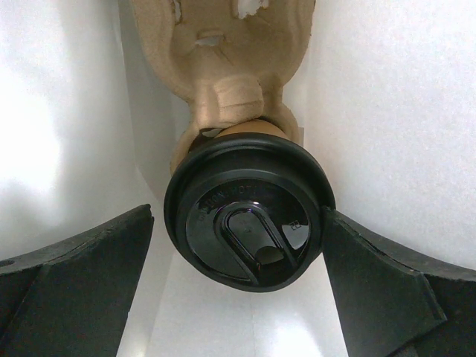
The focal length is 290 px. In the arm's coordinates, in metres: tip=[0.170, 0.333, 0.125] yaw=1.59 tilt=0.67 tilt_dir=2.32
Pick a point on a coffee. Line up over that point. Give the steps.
Coffee: at (249, 223)
Spot straight below the gripper: (233, 213)
Offset right in the image ≈ -0.004 m
Offset up in the image ≈ 0.009 m, after correcting for the viewing angle (in raw pixels, the point is below the landing spot)
Image right, in the arm's axes = (cos(yaw), sin(yaw)) = (cos(1.59), sin(1.59)) = (-0.019, 1.000)
Image up, in the arm's axes = (-sin(yaw), cos(yaw)) = (-1.000, -0.019)
Move = offset right * image right + offset up * image up = -0.004 * (-0.019, 1.000) + 0.009 * (-1.000, -0.019) = (-0.009, -0.004) m
Target = tip + move = (0.170, 0.333) + (-0.009, -0.004) = (0.161, 0.329) m
Length of the move = sqrt((-0.009)^2 + (-0.004)^2) = 0.010 m
Lined up already (within 0.02 m)? 0.010 < 0.02, so yes
